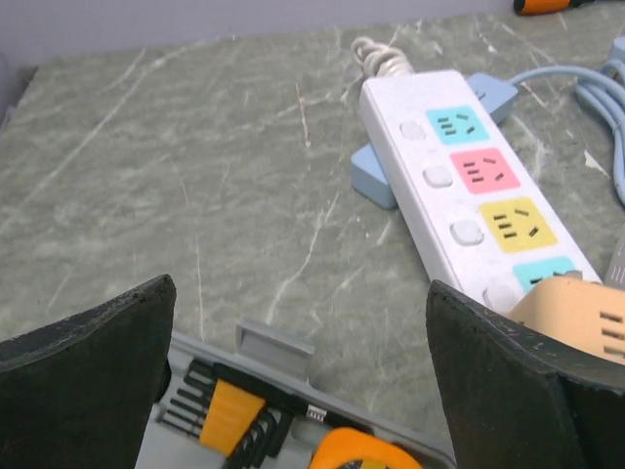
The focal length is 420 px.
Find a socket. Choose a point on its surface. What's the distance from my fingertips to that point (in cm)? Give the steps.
Where the fingertips would meet: pixel (299, 286), depth ≈ 14.9 cm
Socket: pixel (465, 186), depth ≈ 25.1 cm
Forward = object depth − fingertip depth = 25.1 − 14.9 = 10.2 cm
Right of the fingertips ≈ 9.4 cm
Down from the fingertips ≈ -4.8 cm
Distance = √(forward² + right² + down²) = √(10.2² + 9.4² + (-4.8)²) = 14.7 cm
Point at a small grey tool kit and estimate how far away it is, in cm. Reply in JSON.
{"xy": [236, 414], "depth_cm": 20.2}
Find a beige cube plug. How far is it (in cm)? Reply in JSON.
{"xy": [622, 332], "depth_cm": 13.7}
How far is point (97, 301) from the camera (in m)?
0.266
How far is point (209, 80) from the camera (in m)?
0.437
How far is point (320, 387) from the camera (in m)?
0.227
